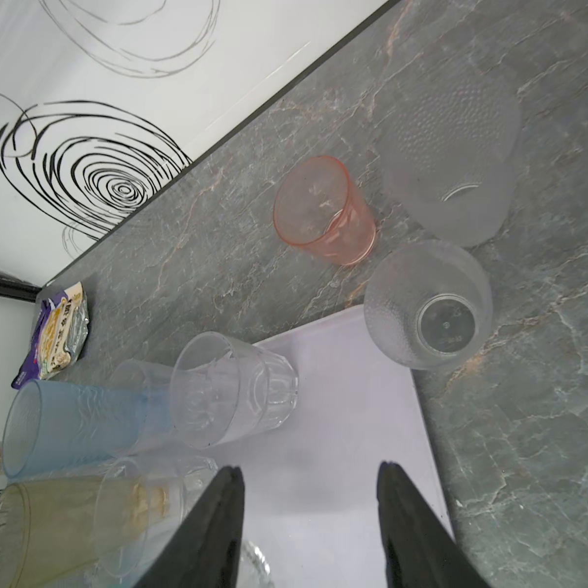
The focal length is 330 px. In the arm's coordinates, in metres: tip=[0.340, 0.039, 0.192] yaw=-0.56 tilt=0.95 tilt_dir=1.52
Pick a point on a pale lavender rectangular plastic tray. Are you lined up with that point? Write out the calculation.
Pale lavender rectangular plastic tray: at (310, 464)
Spot straight below the gripper: (450, 441)
Gap right in the image ≈ -0.121 m
Gap up in the image ≈ -0.024 m
Image right, in the arm's axes = (cos(yaw), sin(yaw)) = (cos(-0.56), sin(-0.56)) = (0.847, -0.531)
Image up, in the arm's axes = (-sin(yaw), cos(yaw)) = (0.531, 0.847)
Move = gap right × image right + gap up × image up = -0.121 × (0.847, -0.531) + (-0.024) × (0.531, 0.847) = (-0.115, 0.044) m
Target = tip + move = (0.340, 0.039) + (-0.115, 0.044) = (0.225, 0.083) m
Length of the move = √((-0.115)² + 0.044²) = 0.123 m
Lined up (within 0.02 m)? 0.123 ≥ 0.02, so no
